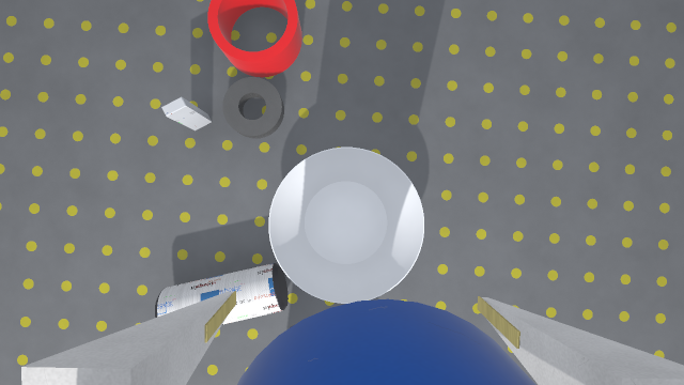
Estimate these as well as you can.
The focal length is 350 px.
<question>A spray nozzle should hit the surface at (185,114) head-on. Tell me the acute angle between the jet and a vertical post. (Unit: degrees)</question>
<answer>About 90 degrees.</answer>
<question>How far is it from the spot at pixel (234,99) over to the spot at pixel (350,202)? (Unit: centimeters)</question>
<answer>About 18.0 cm.</answer>
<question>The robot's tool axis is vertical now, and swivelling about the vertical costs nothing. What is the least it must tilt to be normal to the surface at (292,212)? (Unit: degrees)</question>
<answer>About 47 degrees.</answer>
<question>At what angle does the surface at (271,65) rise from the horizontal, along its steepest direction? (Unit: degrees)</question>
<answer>About 90 degrees.</answer>
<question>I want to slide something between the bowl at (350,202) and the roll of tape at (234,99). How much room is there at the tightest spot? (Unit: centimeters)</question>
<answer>About 6.2 cm.</answer>
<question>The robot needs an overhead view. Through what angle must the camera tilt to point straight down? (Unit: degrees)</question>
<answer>About 2 degrees.</answer>
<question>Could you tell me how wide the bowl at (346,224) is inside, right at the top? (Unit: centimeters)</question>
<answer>About 16.6 cm.</answer>
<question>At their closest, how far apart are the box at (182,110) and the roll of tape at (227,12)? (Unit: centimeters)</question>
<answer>About 6.6 cm.</answer>
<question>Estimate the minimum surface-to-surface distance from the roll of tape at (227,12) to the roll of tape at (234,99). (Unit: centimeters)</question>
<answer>About 0.7 cm.</answer>
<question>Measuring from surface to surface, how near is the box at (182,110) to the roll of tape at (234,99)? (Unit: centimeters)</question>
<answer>About 2.0 cm.</answer>
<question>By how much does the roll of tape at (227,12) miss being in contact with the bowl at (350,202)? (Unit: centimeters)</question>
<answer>About 11.4 cm.</answer>
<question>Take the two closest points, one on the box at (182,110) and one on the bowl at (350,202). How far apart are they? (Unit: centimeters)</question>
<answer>About 11.8 cm.</answer>
